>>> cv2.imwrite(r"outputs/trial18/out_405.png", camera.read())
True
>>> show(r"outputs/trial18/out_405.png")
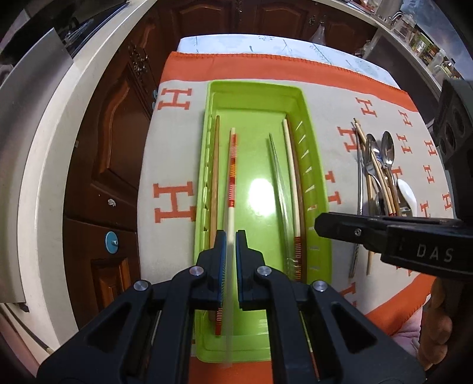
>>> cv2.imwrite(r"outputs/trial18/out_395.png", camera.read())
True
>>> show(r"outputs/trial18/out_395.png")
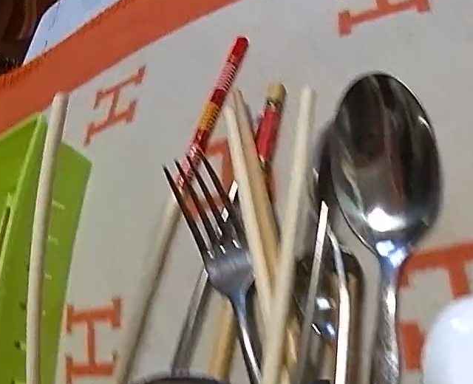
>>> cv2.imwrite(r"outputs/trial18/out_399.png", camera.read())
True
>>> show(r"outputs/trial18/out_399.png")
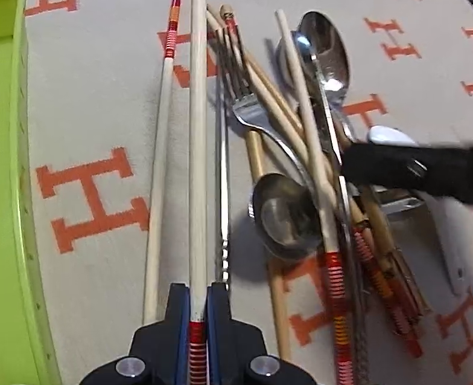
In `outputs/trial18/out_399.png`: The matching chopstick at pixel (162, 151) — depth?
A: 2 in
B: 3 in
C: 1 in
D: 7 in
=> D
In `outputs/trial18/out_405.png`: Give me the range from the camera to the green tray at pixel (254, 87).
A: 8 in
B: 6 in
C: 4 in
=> A
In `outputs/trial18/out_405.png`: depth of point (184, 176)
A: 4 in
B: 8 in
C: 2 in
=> B
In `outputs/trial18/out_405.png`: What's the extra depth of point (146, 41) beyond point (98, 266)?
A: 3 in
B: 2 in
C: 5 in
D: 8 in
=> D
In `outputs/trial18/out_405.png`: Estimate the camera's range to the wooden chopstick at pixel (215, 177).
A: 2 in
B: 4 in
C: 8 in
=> C
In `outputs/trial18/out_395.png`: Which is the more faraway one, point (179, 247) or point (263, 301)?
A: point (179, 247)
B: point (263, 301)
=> A
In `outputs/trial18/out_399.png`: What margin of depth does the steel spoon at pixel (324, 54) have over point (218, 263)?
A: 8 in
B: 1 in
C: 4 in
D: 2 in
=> D
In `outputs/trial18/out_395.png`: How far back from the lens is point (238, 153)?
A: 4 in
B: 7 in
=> B
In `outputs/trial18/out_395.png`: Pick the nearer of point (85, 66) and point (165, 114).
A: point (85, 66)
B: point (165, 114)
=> B
